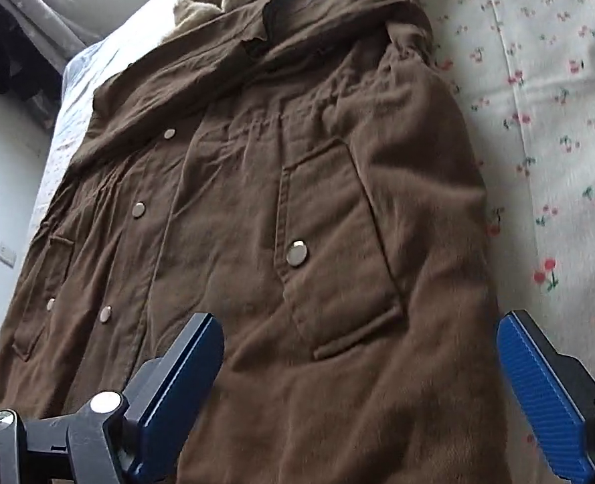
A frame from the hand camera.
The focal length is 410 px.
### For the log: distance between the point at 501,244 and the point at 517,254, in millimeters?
10 millimeters

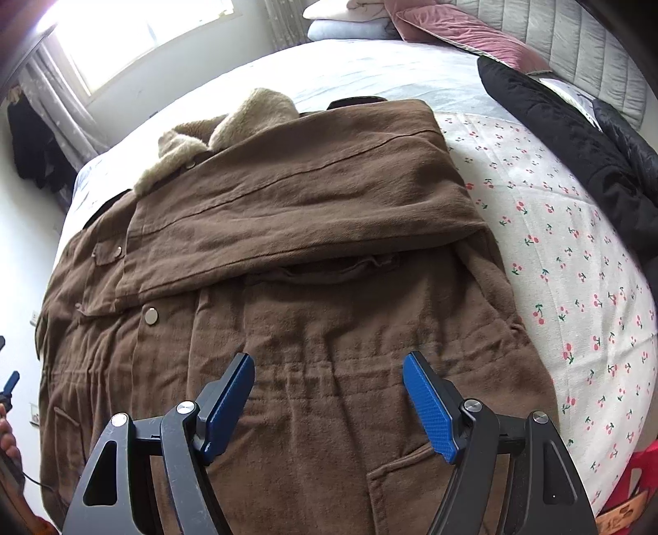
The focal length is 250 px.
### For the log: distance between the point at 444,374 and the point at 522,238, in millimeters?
153 millimeters

